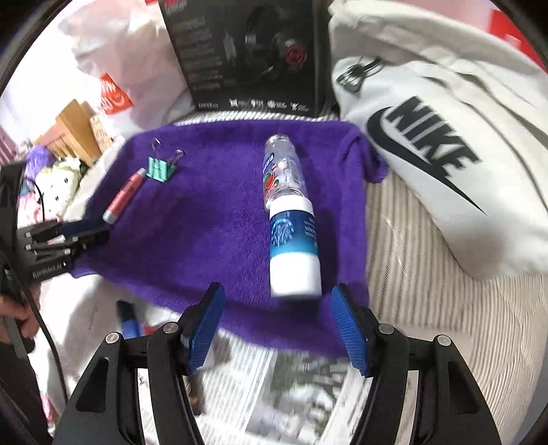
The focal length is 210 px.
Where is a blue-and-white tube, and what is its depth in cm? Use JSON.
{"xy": [294, 246], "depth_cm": 14.3}
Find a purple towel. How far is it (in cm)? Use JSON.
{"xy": [212, 223], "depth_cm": 19.9}
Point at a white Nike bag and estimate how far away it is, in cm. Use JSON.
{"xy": [438, 144], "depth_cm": 12.6}
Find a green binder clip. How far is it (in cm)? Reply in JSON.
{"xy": [161, 168], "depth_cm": 22.8}
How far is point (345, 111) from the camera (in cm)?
22.8
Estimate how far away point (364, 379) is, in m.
0.125
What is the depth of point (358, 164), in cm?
17.8
